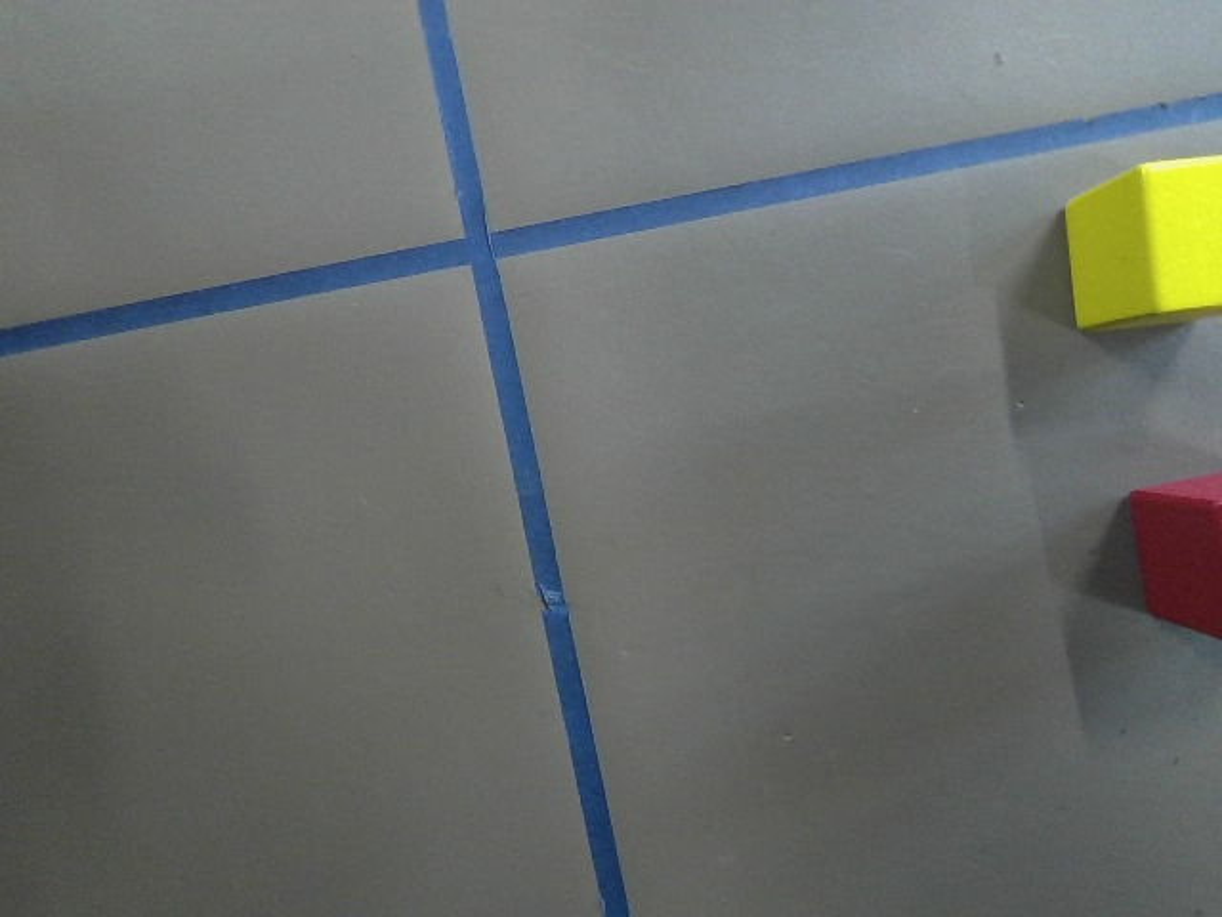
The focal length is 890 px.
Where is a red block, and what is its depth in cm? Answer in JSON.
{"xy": [1177, 516], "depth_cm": 31.4}
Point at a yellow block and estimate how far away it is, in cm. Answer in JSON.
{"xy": [1148, 228], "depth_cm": 28.9}
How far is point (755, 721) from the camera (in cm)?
33.8
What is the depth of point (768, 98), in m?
0.333
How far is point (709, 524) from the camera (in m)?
0.336
